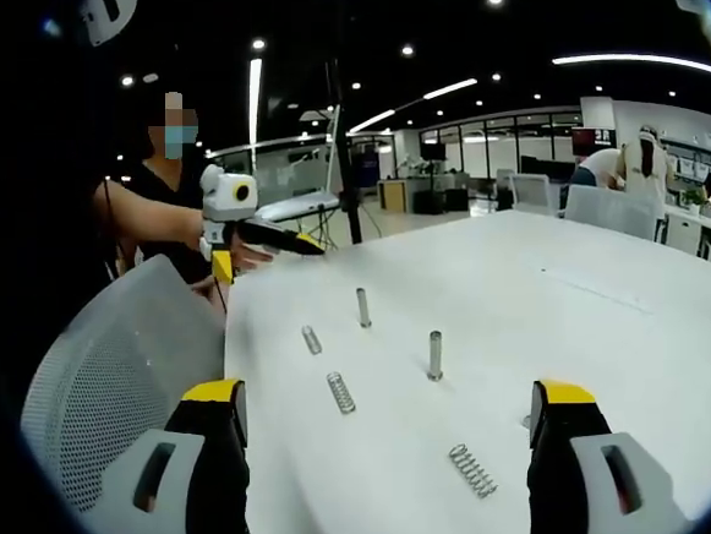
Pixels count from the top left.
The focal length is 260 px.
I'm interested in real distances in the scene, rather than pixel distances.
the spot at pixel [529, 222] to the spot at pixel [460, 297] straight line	71.8cm
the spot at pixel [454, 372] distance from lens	25.2cm
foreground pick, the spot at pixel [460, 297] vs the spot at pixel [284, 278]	the spot at pixel [460, 297]
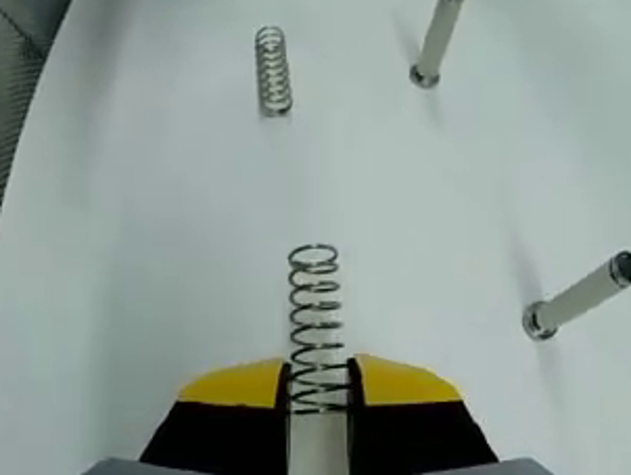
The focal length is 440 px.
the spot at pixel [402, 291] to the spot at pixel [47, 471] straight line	15.1cm
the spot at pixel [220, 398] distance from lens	9.2cm
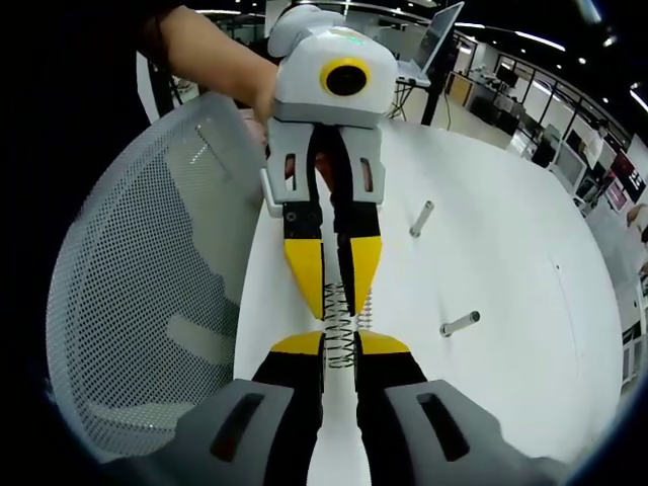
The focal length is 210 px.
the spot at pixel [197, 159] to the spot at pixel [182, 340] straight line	20.5cm
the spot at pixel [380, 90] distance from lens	10.2cm
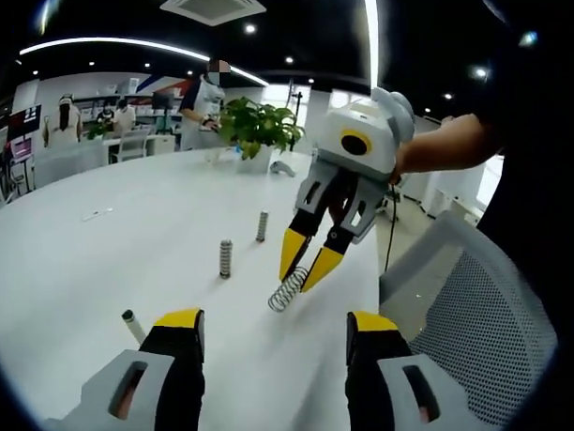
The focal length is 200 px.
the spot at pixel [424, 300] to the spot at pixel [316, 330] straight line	16.9cm
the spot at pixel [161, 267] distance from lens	23.6cm
